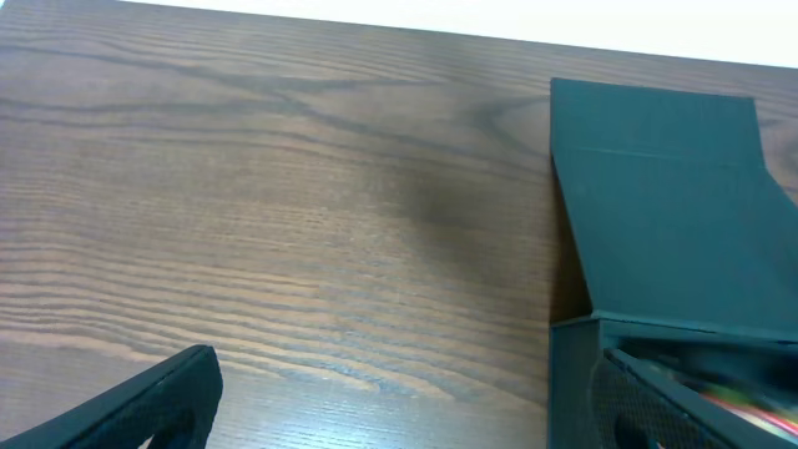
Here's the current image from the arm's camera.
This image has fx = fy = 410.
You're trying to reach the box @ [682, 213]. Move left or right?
Pretty sure it's right.
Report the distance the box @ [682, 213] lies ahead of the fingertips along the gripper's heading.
The box @ [682, 213]: 226mm.
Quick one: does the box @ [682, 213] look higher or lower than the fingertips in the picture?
The box @ [682, 213] is higher in the picture.
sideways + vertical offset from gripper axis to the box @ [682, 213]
The gripper should go 227mm to the right and 63mm down.
